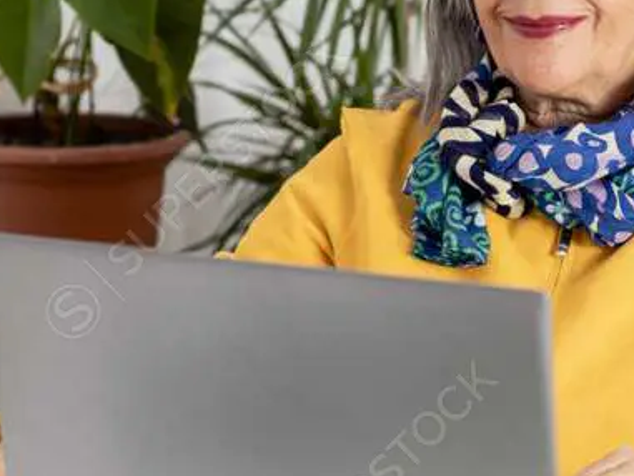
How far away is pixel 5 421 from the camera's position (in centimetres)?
127

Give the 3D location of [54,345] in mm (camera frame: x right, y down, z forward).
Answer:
(-166, 68, 1227)

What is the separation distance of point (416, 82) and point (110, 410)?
0.97m

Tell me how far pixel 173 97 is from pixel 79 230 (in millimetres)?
245

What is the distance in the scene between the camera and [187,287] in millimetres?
1165

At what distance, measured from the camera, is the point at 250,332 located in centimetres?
116

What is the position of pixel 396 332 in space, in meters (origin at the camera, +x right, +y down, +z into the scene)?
(0.05, 0.05, 1.13)

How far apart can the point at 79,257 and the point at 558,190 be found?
73 cm

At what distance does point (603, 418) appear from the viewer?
177cm

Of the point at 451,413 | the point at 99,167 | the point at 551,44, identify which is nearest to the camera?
the point at 451,413

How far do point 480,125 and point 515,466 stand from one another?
78cm

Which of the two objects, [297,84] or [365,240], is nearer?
[365,240]

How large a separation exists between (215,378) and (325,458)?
0.08 meters

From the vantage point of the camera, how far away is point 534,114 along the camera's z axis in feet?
6.37

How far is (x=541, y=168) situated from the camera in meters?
1.80

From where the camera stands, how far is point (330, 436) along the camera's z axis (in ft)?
3.86

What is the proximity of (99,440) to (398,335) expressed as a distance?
225 mm

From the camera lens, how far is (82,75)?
2.99 meters

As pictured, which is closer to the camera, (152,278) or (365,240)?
(152,278)

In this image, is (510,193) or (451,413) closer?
(451,413)

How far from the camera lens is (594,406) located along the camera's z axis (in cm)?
177

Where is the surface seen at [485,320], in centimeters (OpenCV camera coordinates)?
(10, 5, 111)

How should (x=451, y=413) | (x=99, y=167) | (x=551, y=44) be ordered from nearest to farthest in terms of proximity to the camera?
(x=451, y=413), (x=551, y=44), (x=99, y=167)
